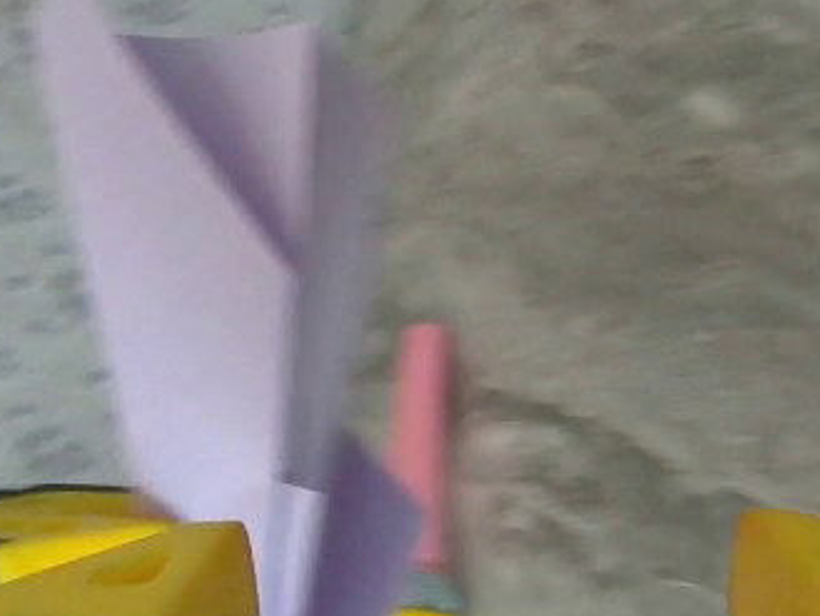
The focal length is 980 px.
sideways alignment to the pink stick:
34 mm left.
the narrow lilac paper plane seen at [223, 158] lateral offset from the fingertips:
58 mm left.
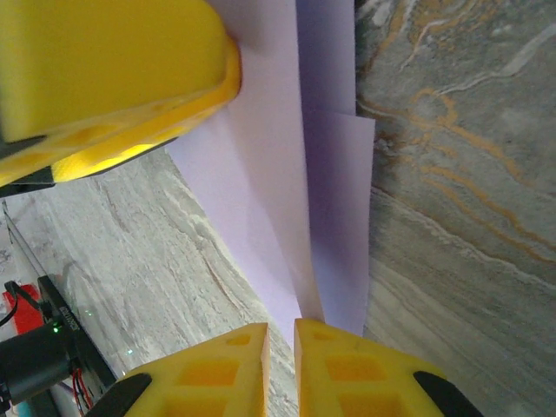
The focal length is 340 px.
sideways alignment to the paper seen at [241, 164]:
12 mm left.
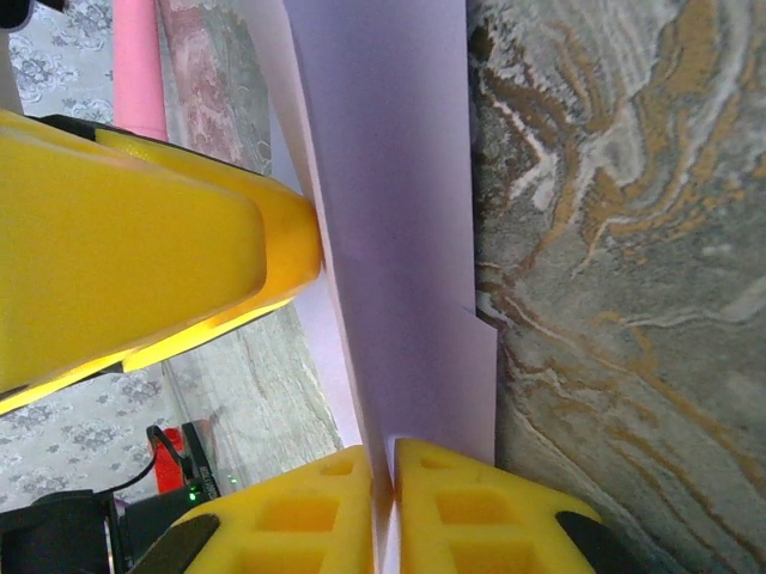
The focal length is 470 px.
sideways alignment to the paper seen at [368, 77]:
4 mm left.
